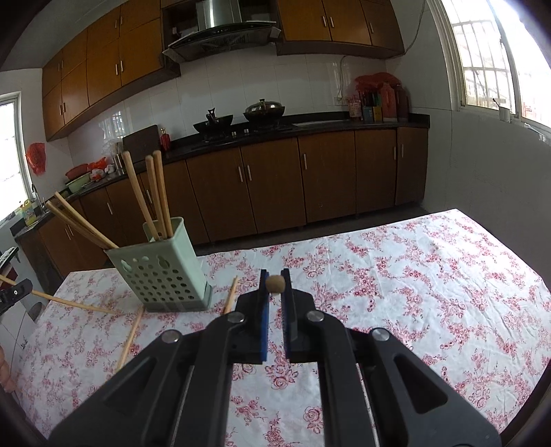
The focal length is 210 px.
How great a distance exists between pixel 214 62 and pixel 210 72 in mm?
106

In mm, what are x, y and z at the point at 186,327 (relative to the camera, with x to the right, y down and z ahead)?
(-135, 158, 278)

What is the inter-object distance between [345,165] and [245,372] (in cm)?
144.2

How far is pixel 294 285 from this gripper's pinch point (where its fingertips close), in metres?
0.22

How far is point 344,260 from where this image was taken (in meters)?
0.37

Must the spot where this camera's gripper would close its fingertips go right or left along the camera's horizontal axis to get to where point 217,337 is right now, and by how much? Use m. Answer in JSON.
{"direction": "left", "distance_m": 0.022}

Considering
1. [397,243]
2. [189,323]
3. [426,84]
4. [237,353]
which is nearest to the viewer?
[237,353]

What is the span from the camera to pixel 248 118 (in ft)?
4.71

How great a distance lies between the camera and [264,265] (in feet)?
1.28

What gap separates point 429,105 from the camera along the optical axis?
117.4 cm

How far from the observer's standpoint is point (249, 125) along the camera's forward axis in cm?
154.3

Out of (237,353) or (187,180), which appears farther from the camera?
(187,180)

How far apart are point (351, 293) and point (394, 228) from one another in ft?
0.74

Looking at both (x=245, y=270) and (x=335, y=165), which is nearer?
(x=245, y=270)

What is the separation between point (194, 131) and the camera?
167.7 cm

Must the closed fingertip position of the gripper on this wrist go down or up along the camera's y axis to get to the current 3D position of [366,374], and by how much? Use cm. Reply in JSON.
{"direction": "down", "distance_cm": 2.0}

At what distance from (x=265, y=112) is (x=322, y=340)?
1.53 meters

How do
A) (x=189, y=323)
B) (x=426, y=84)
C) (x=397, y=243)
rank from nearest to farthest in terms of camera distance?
(x=189, y=323), (x=397, y=243), (x=426, y=84)

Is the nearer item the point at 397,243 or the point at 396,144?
the point at 397,243

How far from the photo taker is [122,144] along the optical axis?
62.51 inches

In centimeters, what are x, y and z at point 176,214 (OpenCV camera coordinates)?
(-72.0, -7.2, 144.5)

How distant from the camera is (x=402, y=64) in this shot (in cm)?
125.8

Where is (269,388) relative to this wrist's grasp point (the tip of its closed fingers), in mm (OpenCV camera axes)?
(-7, 151, 59)

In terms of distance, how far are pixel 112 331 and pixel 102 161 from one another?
2.13 m

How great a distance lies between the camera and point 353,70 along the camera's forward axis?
1.53 m

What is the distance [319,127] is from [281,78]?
2.286 feet

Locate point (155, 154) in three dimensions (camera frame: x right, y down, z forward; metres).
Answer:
(-0.102, -0.060, 0.153)
